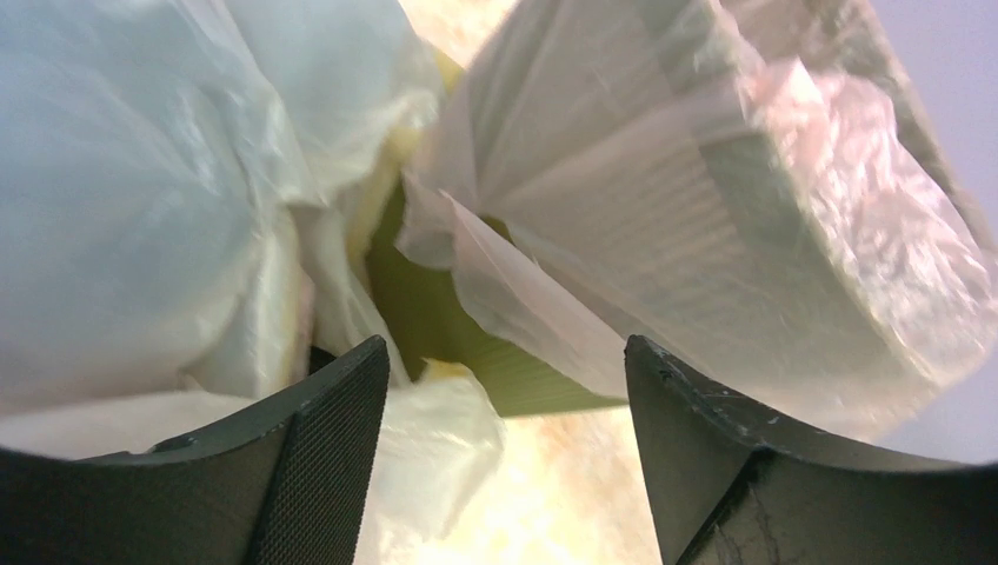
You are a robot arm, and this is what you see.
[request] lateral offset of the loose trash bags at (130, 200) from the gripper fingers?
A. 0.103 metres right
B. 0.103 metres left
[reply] B
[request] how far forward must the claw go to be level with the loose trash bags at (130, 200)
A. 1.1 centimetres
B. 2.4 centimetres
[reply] B
